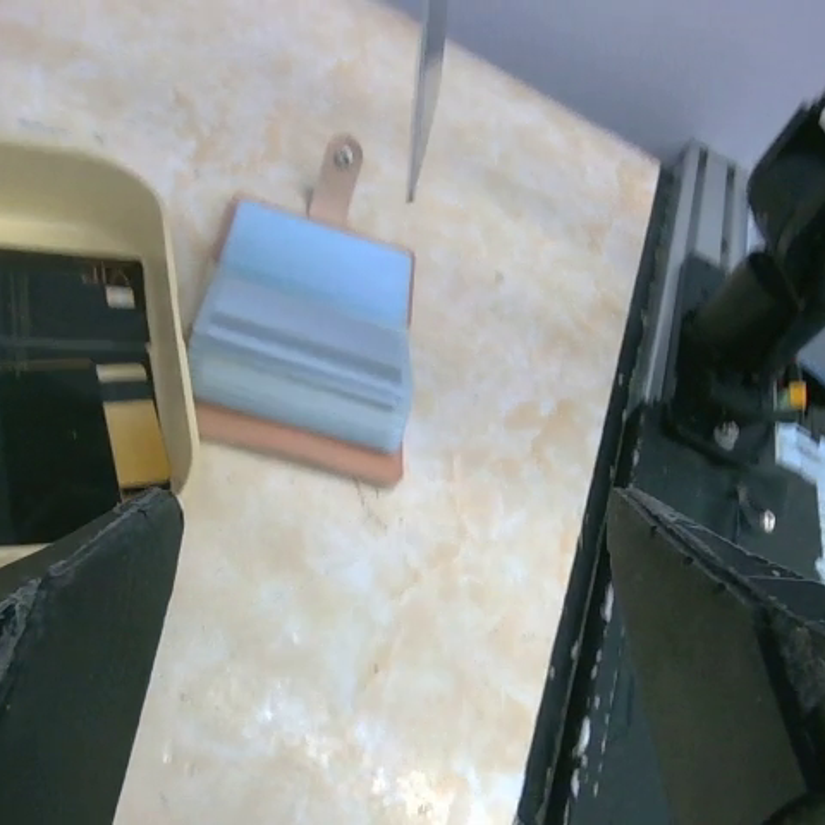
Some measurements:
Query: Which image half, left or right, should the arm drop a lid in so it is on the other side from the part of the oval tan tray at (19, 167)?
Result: right
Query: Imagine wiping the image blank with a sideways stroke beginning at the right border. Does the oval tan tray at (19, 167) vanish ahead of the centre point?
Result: no
